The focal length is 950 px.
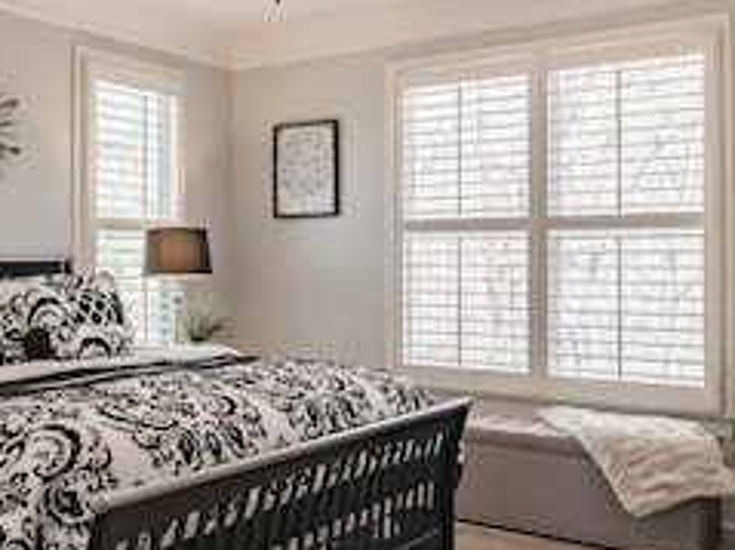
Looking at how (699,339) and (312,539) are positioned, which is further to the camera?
(699,339)

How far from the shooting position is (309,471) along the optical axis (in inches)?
121

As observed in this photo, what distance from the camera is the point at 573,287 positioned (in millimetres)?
5478

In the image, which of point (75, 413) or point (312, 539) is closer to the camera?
point (75, 413)

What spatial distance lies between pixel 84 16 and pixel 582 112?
2820 millimetres

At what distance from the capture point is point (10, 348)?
375 cm

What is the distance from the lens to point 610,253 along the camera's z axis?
5.39m

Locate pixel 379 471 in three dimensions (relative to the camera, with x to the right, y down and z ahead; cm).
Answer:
(3, 73, 354)

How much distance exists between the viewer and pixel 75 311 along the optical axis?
13.3 feet

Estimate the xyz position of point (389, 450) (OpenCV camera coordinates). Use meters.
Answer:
(0.06, 0.65, 3.55)

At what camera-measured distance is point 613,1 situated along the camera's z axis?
5.39m

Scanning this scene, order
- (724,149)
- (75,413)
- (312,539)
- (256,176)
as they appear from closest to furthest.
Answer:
(75,413)
(312,539)
(724,149)
(256,176)

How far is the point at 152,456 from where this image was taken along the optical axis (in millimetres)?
2510

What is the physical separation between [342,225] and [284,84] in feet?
3.49

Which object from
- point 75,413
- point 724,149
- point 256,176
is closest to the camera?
point 75,413

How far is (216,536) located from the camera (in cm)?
268

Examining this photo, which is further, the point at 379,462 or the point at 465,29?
the point at 465,29

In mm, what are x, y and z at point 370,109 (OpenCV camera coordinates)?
(-18, -1033, 6069)

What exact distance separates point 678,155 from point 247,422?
3176 mm

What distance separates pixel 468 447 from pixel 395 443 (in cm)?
152

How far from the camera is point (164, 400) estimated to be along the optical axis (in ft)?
9.53

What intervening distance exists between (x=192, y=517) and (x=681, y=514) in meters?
2.73

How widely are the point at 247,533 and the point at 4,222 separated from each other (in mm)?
2716
